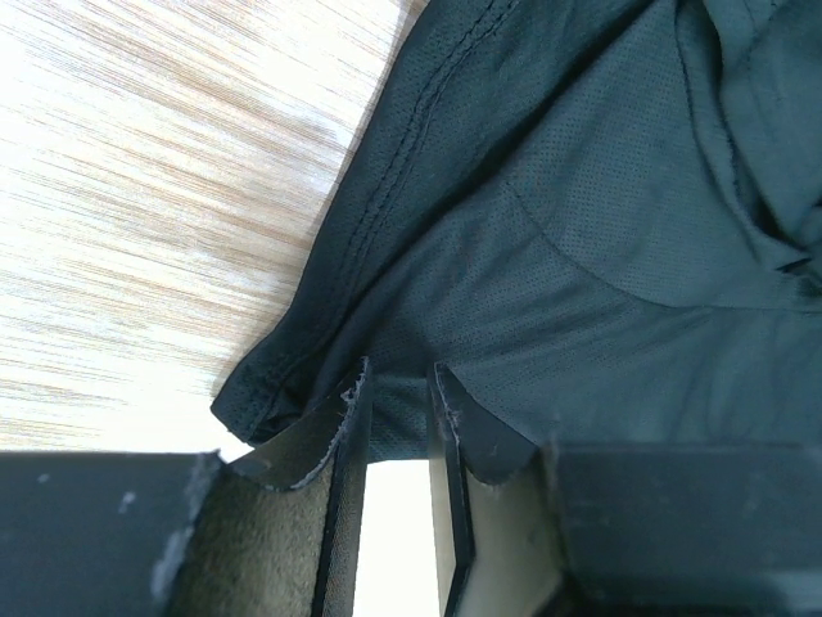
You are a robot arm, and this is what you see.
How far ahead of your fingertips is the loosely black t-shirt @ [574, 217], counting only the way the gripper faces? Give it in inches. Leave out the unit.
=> 1.4
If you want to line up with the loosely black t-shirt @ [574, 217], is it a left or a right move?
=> right
